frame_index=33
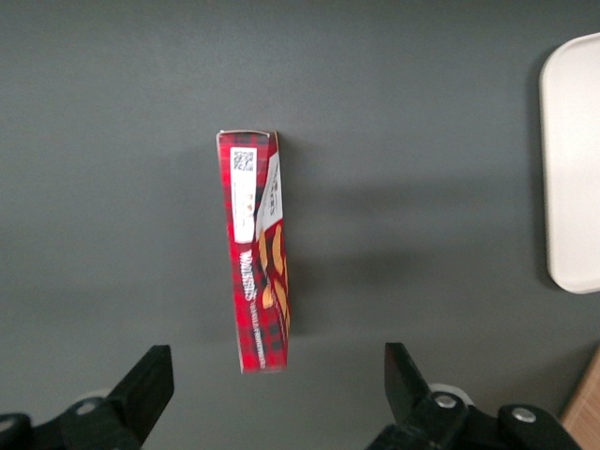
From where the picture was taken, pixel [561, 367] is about 17.5 inches away.
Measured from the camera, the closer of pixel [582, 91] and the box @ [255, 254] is the box @ [255, 254].
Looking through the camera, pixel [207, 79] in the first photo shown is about 14.1 inches away.
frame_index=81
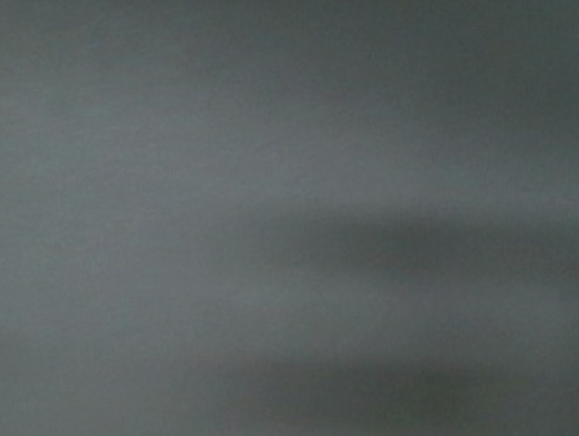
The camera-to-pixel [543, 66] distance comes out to 14.8 inches.
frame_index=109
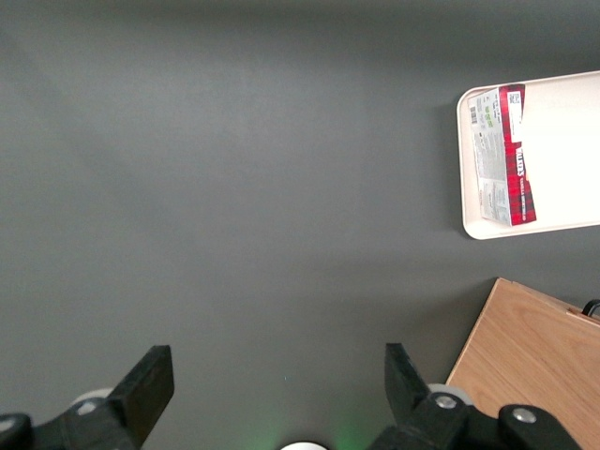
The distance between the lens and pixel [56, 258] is 27.0 inches.
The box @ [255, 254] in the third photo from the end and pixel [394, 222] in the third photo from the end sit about 6.7 inches from each other.
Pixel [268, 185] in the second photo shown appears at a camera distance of 15.0 inches.
